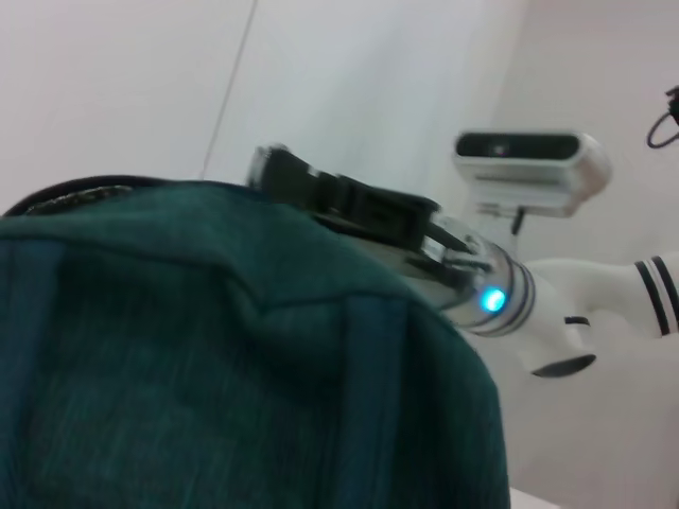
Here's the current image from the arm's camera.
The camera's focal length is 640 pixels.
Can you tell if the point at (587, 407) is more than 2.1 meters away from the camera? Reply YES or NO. NO
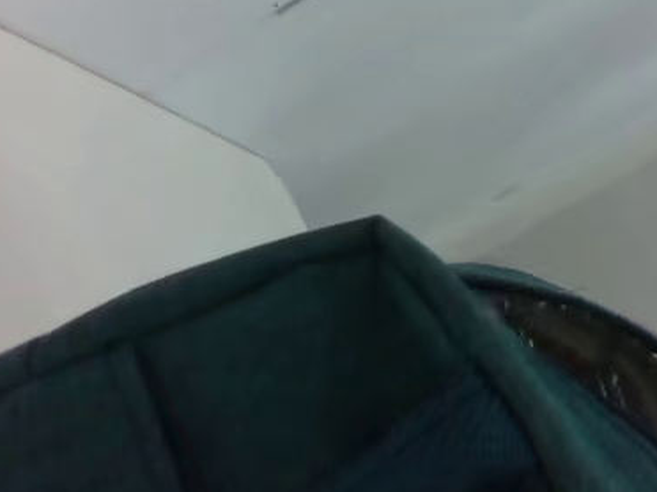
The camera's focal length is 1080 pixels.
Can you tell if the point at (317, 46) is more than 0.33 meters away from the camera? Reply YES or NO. YES
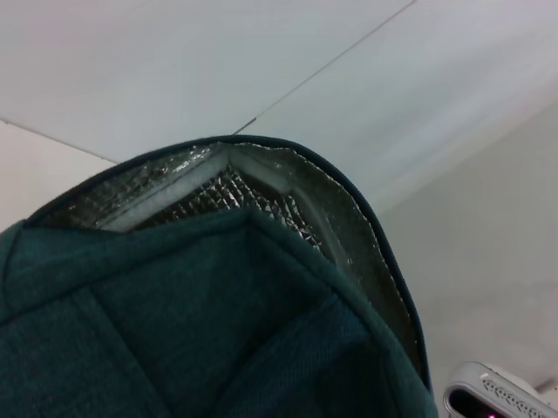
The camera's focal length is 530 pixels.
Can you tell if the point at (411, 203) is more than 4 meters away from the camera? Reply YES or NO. NO
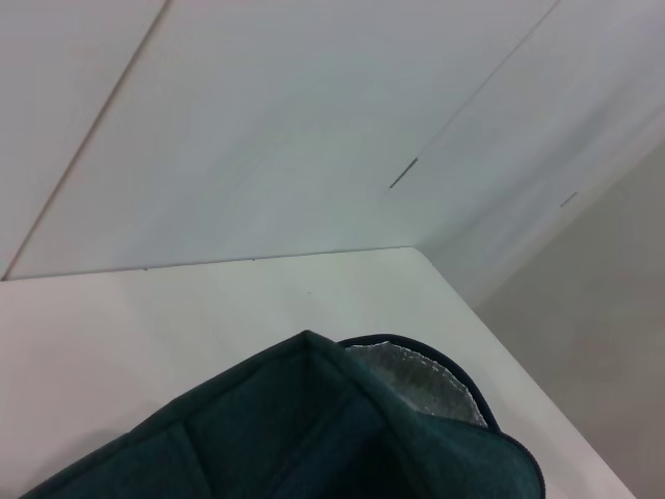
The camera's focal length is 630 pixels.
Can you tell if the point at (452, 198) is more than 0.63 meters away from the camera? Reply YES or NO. YES
